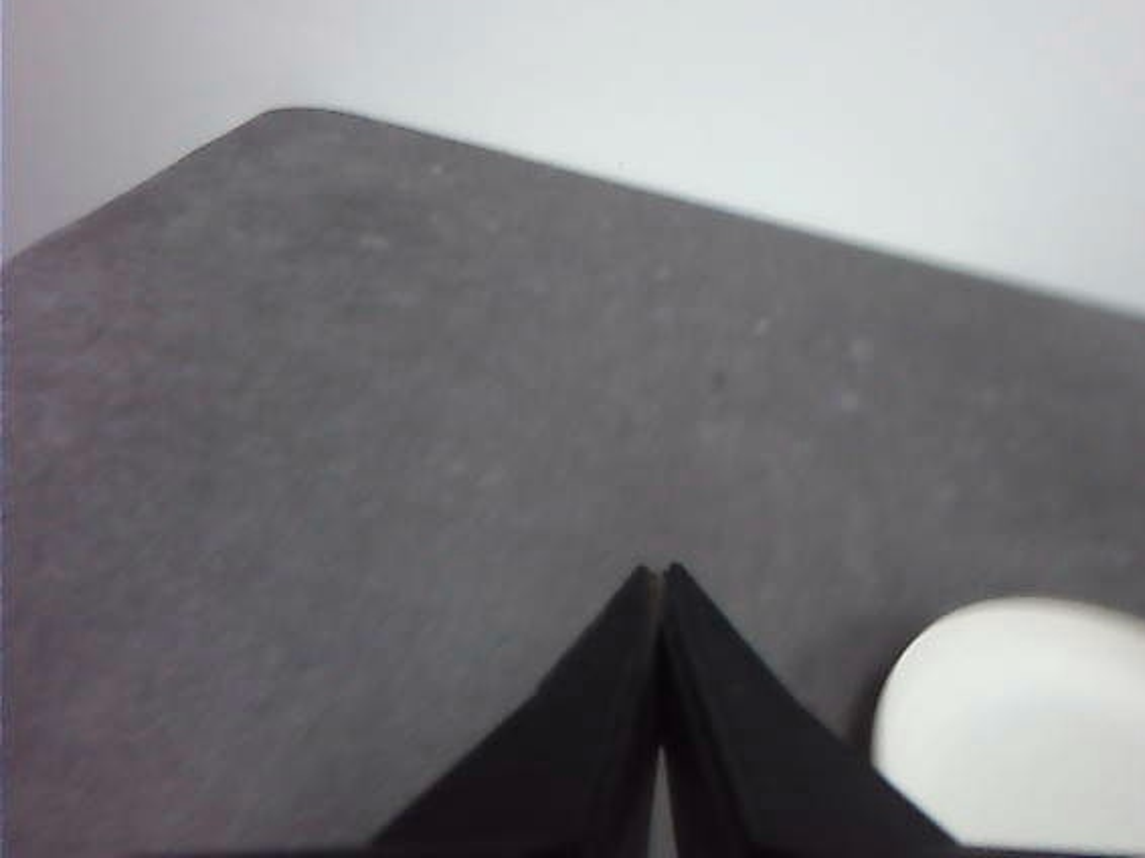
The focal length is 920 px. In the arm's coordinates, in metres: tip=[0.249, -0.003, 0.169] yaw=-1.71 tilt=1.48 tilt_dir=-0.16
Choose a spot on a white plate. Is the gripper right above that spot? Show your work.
White plate: pixel (1073, 739)
Spot straight below the gripper: below the image
Offset right in the image ~ 0.186 m
Offset up in the image ~ 0.145 m
Image right, in the arm's axes = (cos(yaw), sin(yaw)) = (cos(-1.71), sin(-1.71)) = (-0.139, -0.990)
Image up, in the arm's axes = (-sin(yaw), cos(yaw)) = (0.990, -0.139)
Move = offset right * image right + offset up * image up = 0.186 * (-0.139, -0.990) + 0.145 * (0.990, -0.139) = (0.118, -0.204) m
Target = tip + move = (0.249, -0.003) + (0.118, -0.204) = (0.367, -0.207) m
Distance to move = sqrt(0.118**2 + (-0.204)**2) = 0.236 m
Lined up (within 0.02 m)? 0.236 >= 0.02, so no
